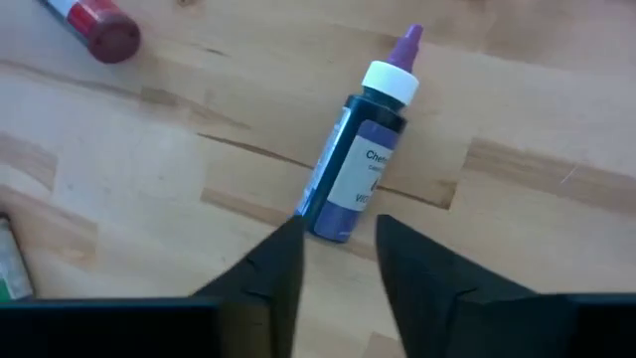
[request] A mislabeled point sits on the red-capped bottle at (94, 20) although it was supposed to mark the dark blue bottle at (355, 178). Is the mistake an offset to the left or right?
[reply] Left
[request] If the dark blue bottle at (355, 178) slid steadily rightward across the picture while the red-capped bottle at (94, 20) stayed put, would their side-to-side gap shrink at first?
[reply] No
